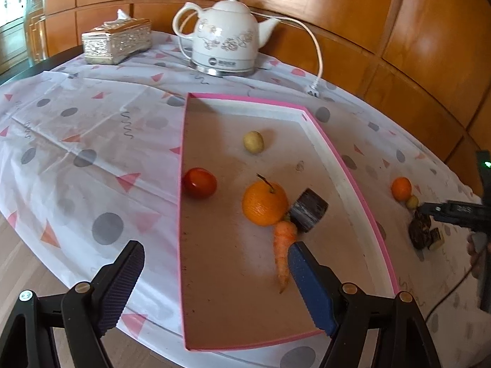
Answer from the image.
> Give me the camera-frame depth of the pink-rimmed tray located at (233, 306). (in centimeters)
roughly 14.2 centimeters
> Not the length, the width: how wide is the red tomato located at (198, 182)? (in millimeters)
roughly 30 millimeters
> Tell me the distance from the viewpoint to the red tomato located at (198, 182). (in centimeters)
roughly 18.6 centimeters
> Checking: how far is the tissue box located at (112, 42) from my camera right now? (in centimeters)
roughly 38.8 centimeters
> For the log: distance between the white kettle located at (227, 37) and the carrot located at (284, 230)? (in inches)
roughly 15.0 inches
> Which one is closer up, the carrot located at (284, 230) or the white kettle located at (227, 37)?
the carrot
